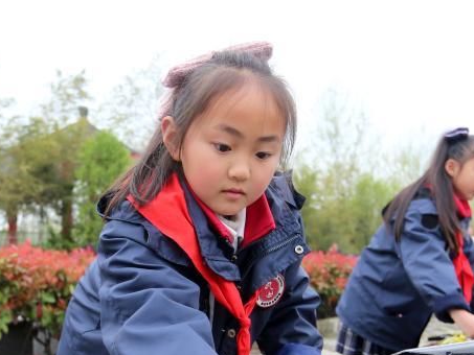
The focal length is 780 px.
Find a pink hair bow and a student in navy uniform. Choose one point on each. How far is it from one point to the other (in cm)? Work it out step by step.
Pink hair bow: at (203, 60), depth ~ 84.4 cm
Student in navy uniform: at (197, 287), depth ~ 74.3 cm
Difference across the image ~ 24.9 cm
Depth difference = 84.4 - 74.3 = 10.1 cm
Distance = sqrt(difference across the image**2 + depth difference**2) = sqrt(24.9**2 + 10.1**2) = 26.9 cm
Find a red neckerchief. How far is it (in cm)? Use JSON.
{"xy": [186, 239], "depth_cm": 76.8}
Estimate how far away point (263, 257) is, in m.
0.856
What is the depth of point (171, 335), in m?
0.680
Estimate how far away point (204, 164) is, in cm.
77.2
